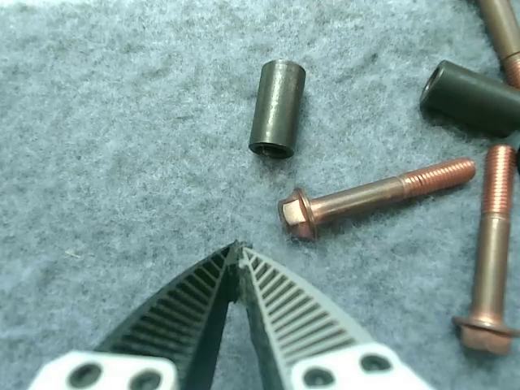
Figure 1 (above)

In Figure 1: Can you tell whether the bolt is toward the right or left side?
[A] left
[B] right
B
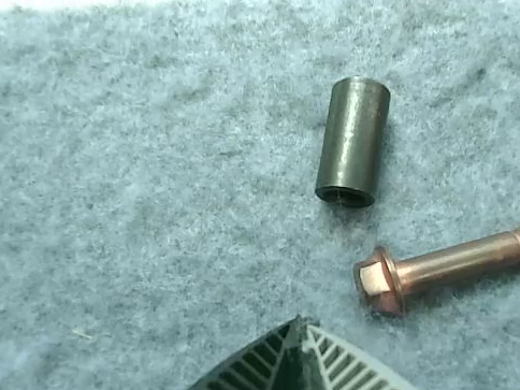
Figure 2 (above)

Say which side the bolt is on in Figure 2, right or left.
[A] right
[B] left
A
